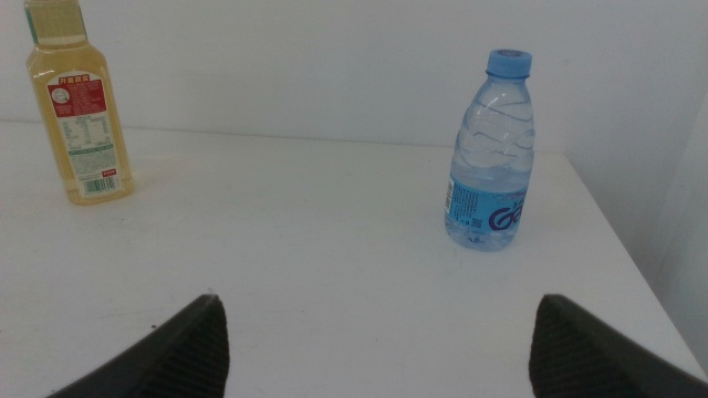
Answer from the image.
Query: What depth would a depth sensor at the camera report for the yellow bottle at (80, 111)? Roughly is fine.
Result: 43 centimetres.
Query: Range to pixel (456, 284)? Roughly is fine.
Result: 40 centimetres.
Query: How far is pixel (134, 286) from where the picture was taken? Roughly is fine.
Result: 38 centimetres.
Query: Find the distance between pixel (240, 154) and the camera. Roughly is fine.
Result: 59 centimetres.
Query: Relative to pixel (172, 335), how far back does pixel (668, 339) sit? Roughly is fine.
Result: 26 centimetres.
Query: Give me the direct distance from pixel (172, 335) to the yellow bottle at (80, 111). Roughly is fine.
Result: 41 centimetres.
